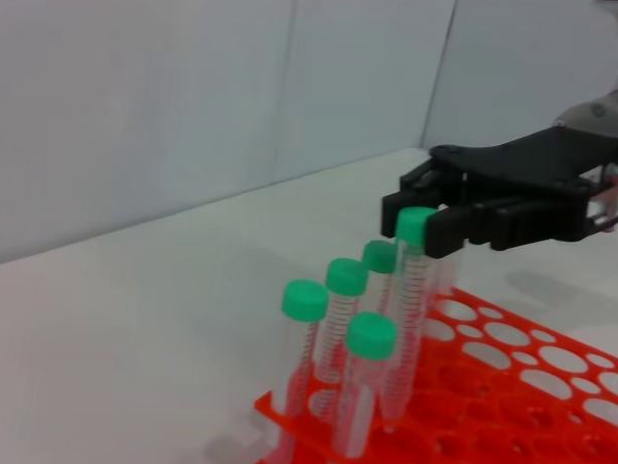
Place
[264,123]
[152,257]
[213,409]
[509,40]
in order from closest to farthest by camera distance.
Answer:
[213,409], [152,257], [264,123], [509,40]

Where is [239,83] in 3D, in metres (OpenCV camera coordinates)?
(-0.070, -0.150, 0.624)

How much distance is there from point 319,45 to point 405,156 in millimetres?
295

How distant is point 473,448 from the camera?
30.7 cm

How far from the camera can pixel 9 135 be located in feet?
1.501

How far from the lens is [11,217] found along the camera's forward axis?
485mm

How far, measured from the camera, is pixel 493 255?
0.657 meters

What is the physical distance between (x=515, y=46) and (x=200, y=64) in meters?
0.516

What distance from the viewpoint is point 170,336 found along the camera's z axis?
432mm

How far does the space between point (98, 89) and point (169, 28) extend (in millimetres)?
83

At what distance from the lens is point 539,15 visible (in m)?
0.863

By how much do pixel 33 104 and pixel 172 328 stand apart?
198 millimetres

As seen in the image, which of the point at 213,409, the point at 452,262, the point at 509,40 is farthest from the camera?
the point at 509,40

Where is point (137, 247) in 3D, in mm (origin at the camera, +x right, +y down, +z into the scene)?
(-150, 13, 540)

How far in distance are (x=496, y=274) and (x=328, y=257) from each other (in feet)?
0.554

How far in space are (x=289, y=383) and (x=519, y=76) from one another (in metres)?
0.740

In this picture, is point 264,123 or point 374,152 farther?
point 374,152

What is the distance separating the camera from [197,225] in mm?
601

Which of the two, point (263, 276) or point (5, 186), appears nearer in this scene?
point (5, 186)

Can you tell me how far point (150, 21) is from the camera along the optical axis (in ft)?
1.681

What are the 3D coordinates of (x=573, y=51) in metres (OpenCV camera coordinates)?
(0.358, -0.245, 0.852)

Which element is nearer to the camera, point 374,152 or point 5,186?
point 5,186

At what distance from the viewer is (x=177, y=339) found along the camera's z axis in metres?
0.431
